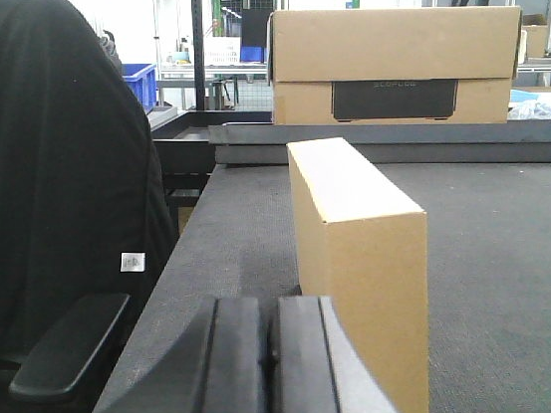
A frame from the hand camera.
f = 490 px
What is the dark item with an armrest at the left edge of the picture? A chair, apparently draped in dark fabric
Depth estimate for the package at column 360, row 262, please. (in metres) Reply in plain English. 0.263 meters or so.
From the package at column 360, row 262, how far is the spot at pixel column 183, row 123 in metres? Reply in plain English. Just about 1.594 meters.
quick q: the spot at pixel column 183, row 375 under 0.04 meters from the cam? no
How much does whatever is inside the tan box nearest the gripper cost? The photo can't tell us the cost of anything inside that box.
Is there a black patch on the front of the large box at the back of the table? Yes, the large box has a black patch on its front.
